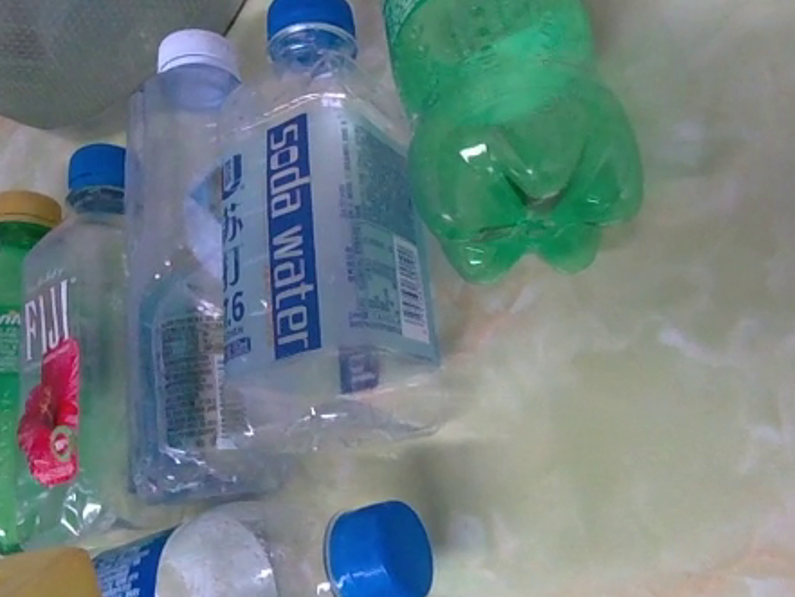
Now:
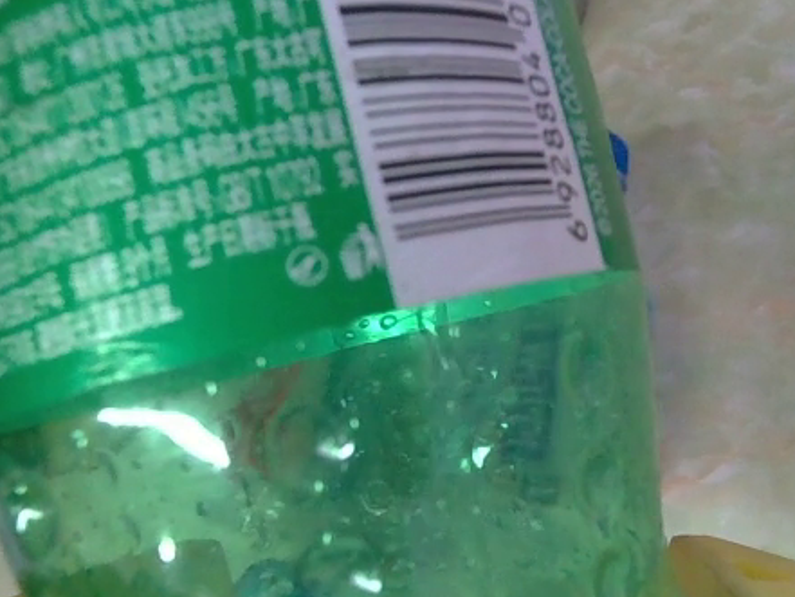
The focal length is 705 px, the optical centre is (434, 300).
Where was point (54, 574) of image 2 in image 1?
moved
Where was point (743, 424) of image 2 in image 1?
hidden
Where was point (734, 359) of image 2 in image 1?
hidden
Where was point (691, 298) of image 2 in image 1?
hidden
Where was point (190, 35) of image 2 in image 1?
out of view
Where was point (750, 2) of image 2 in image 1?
out of view
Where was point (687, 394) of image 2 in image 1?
hidden
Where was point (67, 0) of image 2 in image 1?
out of view
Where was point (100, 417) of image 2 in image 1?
out of view
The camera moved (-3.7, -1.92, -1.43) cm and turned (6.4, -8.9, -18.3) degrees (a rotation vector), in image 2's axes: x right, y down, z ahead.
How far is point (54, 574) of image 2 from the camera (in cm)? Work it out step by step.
Match in image 1: it moved, so can't triangulate
Depth by eye: about 6.2 cm
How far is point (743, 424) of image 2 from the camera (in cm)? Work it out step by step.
Match in image 1: hidden, so can't triangulate
Depth by eye: about 23.5 cm
